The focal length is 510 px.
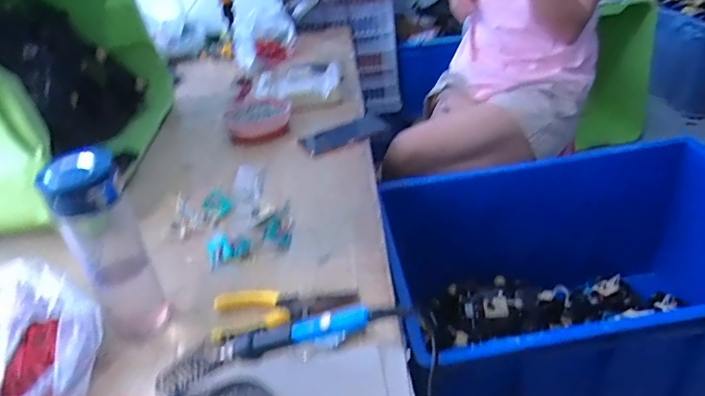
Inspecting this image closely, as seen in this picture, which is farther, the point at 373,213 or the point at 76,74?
the point at 76,74

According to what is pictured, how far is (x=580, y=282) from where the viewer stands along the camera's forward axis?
112.1 centimetres

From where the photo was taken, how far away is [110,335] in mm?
582

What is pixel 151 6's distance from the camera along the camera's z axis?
61.52 inches

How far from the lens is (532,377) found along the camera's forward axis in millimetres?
625

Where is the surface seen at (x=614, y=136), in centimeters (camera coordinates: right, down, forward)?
(129.9, -30.4, 255.5)

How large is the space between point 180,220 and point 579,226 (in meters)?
0.770

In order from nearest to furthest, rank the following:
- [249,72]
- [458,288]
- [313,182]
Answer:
[313,182]
[458,288]
[249,72]

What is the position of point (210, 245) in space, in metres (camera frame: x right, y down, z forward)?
(-0.196, 0.066, 0.709)

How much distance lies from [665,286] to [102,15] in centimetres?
131.4

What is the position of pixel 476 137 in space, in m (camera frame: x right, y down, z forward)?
(0.297, -0.146, 1.237)

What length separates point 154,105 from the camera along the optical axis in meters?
1.143

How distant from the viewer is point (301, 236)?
70.0 centimetres

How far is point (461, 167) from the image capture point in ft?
4.050

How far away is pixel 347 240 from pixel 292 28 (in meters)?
0.929

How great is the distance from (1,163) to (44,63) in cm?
36.9

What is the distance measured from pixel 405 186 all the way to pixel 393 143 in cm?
28.7

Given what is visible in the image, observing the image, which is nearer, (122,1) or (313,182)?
(313,182)

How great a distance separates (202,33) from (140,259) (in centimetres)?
113.1

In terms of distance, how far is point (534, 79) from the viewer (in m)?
1.150

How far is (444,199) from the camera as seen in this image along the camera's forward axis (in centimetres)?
92.3

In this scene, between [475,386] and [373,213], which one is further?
[373,213]

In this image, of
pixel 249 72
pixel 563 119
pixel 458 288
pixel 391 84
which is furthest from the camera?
pixel 391 84
